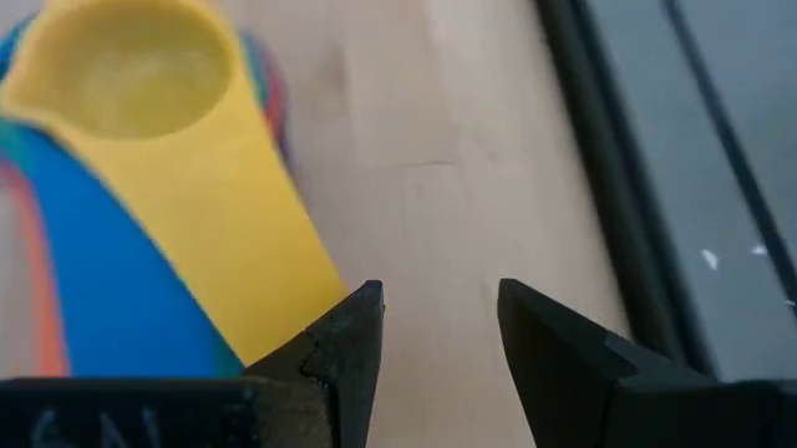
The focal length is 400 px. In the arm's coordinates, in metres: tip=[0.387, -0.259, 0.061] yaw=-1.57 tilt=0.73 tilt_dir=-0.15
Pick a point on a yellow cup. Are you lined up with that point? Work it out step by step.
Yellow cup: pixel (128, 81)
Going straight down, the gripper lands at: (405, 321)
Offset right in the picture ≈ -0.091 m
Offset up in the picture ≈ 0.058 m
Picture right, in the arm's axes = (cos(yaw), sin(yaw)) = (cos(-1.57), sin(-1.57)) = (0.001, -1.000)
Picture up, in the arm's axes = (-sin(yaw), cos(yaw)) = (1.000, 0.001)
Move = offset right · picture right + offset up · picture up = -0.091 · (0.001, -1.000) + 0.058 · (1.000, 0.001) = (0.058, 0.091) m
New position = tip + move = (0.387, -0.259) + (0.058, 0.091) = (0.445, -0.168) m
Distance to move = √(0.058² + 0.091²) = 0.108 m
Lined up (within 0.02 m)? 0.108 ≥ 0.02, so no
